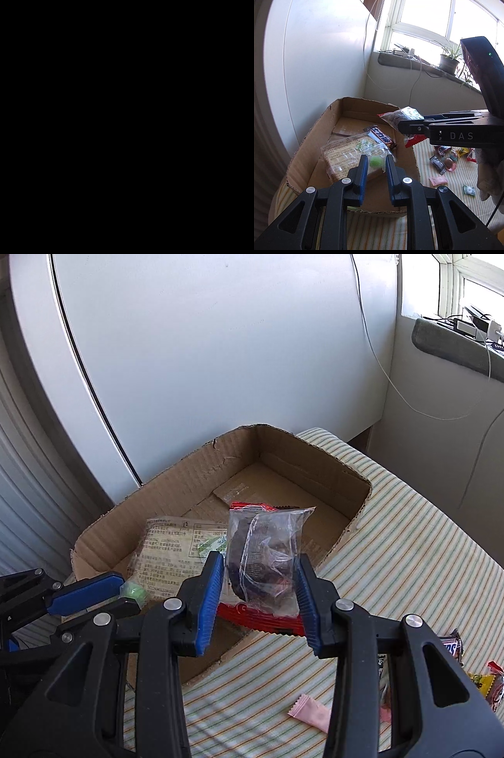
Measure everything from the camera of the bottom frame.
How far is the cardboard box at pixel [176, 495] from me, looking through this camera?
0.255 meters.
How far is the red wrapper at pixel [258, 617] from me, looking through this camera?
0.106 meters.
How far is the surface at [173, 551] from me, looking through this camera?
0.195 meters.
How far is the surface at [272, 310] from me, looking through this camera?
0.221 meters.
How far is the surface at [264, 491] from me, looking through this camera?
0.277 meters.
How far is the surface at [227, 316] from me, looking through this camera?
0.199 meters.
